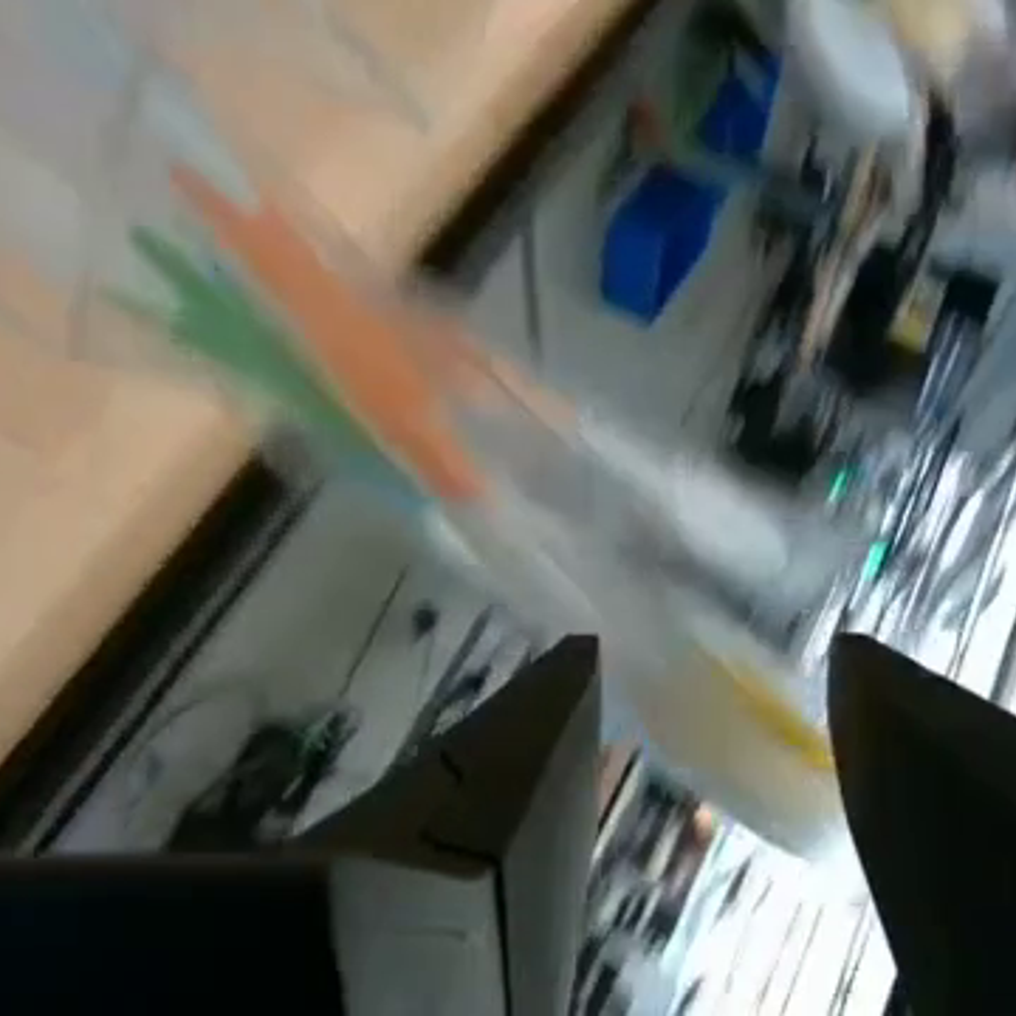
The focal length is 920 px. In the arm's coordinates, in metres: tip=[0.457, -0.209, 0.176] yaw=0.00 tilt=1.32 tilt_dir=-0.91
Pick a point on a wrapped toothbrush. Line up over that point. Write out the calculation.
Wrapped toothbrush: at (325, 382)
Going straight down, the gripper lands: left of the picture
Gap right in the picture: about 0.020 m
Gap up in the picture: about -0.013 m
Picture right, in the arm's axes = (cos(yaw), sin(yaw)) = (cos(0.00), sin(0.00)) = (1.000, 0.000)
Picture up, in the arm's axes = (-sin(yaw), cos(yaw)) = (0.000, 1.000)
Move = gap right * picture right + gap up * picture up = 0.020 * (1.000, 0.000) + (-0.013) * (0.000, 1.000) = (0.020, -0.013) m
Target = tip + move = (0.457, -0.209) + (0.020, -0.013) = (0.477, -0.222) m
Length of the move = sqrt(0.020^2 + (-0.013)^2) = 0.024 m
Lined up to begin with (within 0.02 m)? 0.024 >= 0.02, so no
